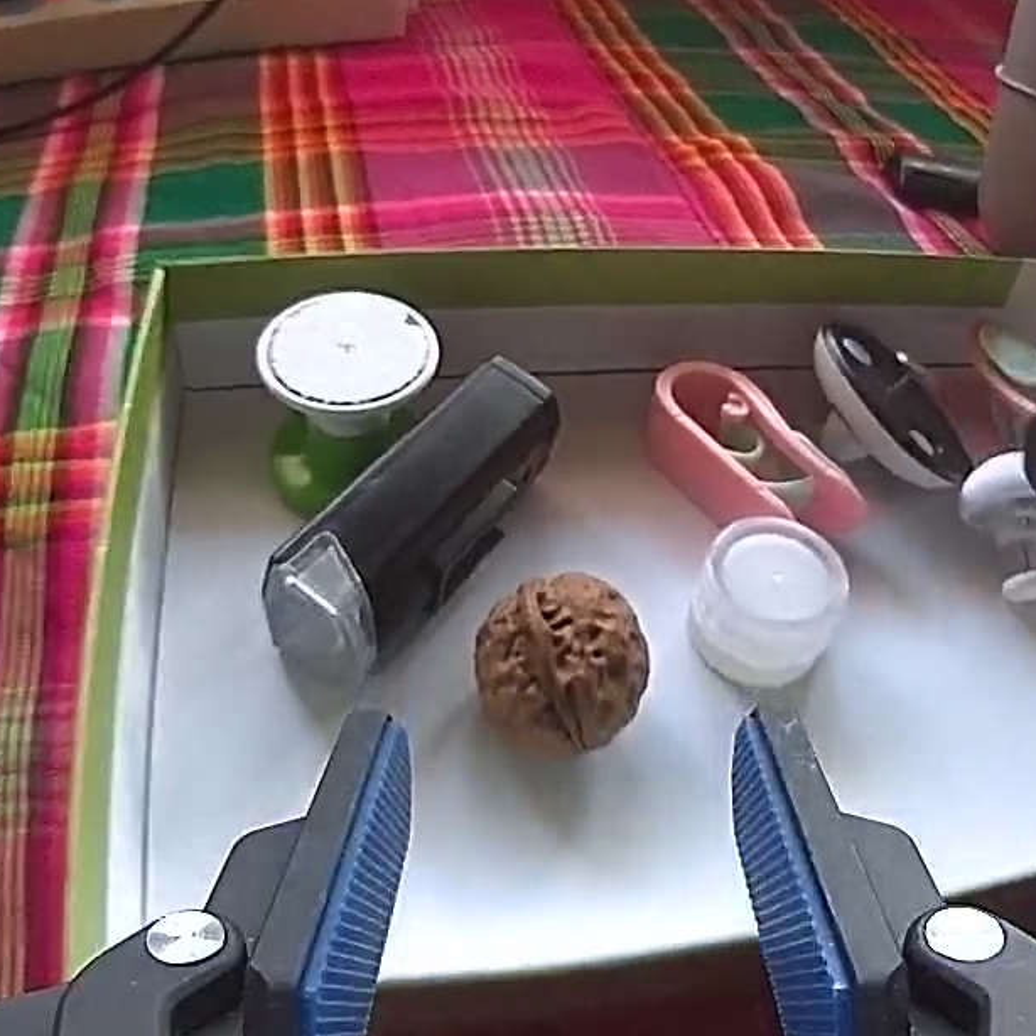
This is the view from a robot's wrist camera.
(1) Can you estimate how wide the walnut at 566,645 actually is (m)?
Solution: Around 0.028 metres.
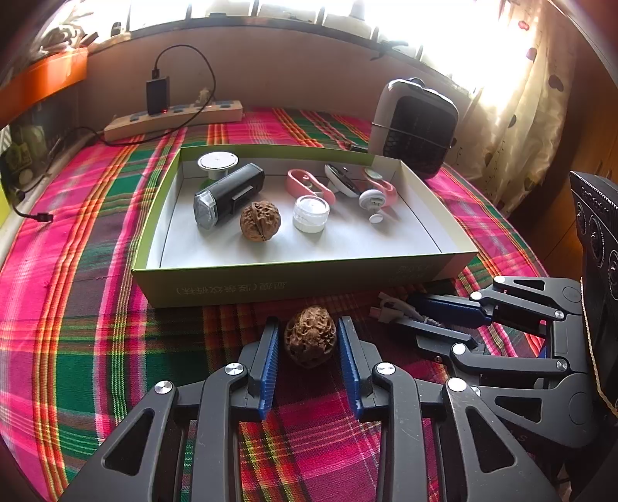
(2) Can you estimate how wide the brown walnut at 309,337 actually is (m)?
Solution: Around 0.026 metres.
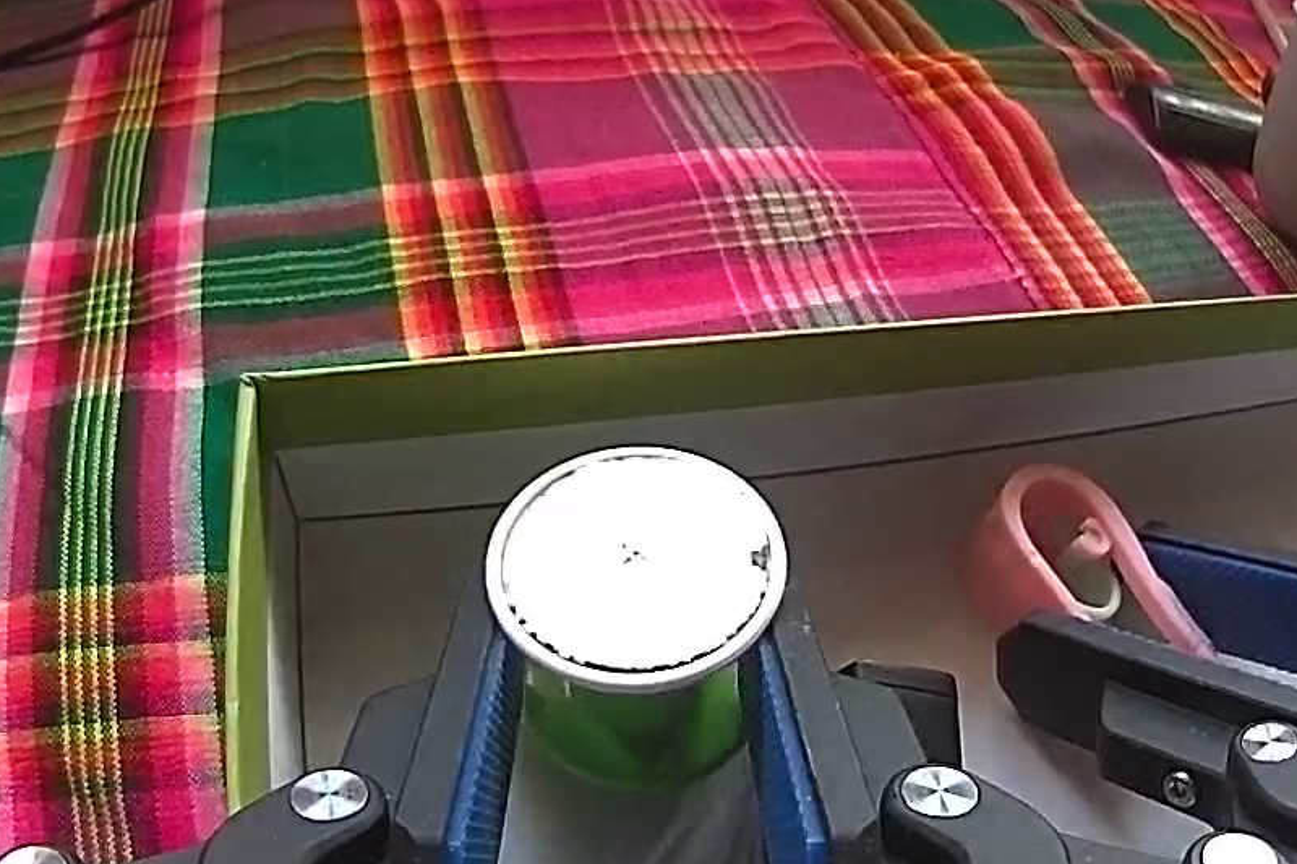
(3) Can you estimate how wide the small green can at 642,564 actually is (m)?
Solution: Around 0.030 metres.
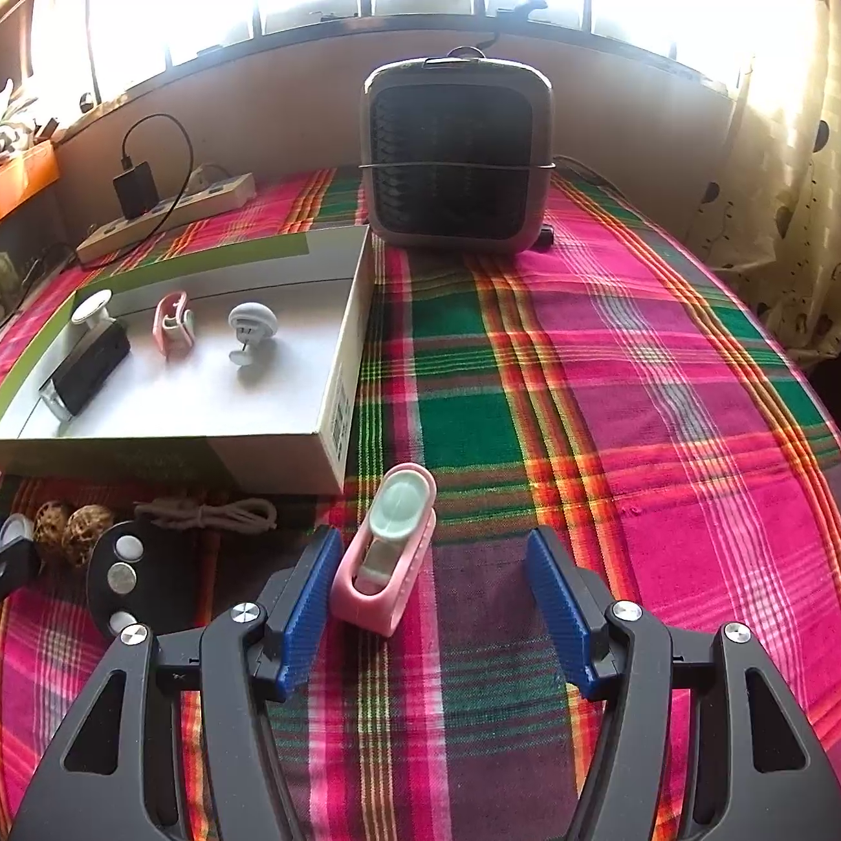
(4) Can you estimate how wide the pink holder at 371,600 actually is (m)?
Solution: Around 0.020 metres.
